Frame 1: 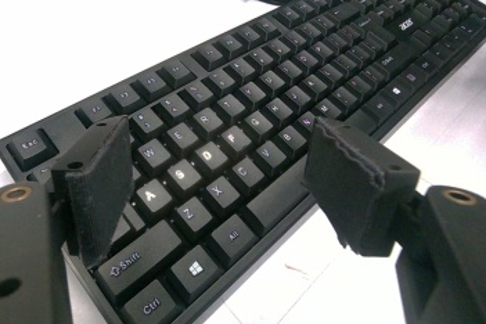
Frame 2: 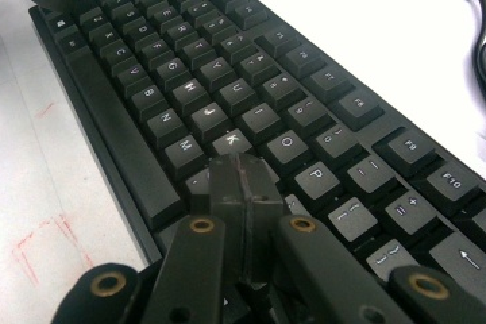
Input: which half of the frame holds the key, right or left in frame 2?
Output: right
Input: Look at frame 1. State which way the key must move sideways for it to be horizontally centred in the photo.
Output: right
